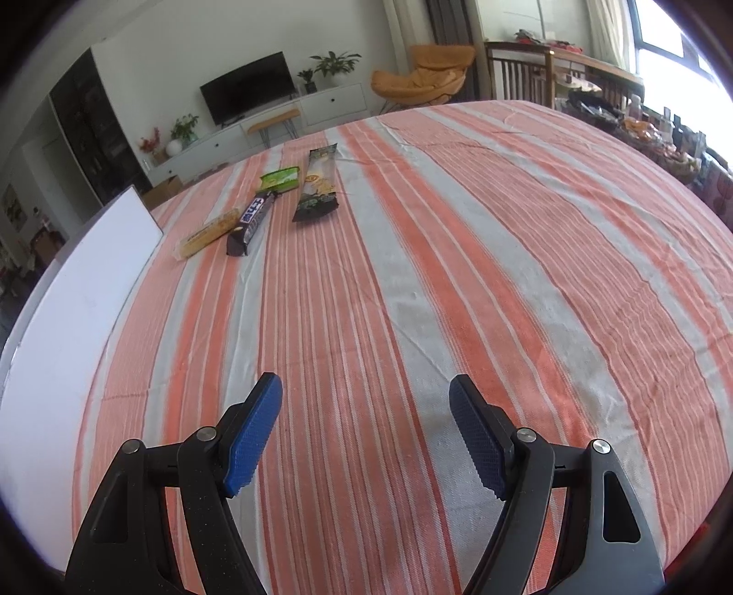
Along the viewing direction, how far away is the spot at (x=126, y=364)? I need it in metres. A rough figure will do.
0.20 metres
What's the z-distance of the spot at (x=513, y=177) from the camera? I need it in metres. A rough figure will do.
0.24 metres
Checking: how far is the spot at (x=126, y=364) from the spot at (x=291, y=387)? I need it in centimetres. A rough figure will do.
19 centimetres
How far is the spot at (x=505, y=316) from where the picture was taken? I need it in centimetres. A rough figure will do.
15 centimetres
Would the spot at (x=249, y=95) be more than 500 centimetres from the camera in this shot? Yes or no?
no
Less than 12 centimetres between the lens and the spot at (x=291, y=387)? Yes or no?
no
